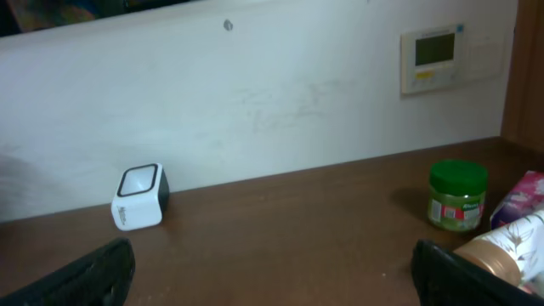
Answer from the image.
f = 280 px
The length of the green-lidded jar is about 98 millimeters.
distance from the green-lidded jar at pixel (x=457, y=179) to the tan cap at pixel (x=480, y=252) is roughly 135 millimeters
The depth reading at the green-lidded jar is 352 millimeters.
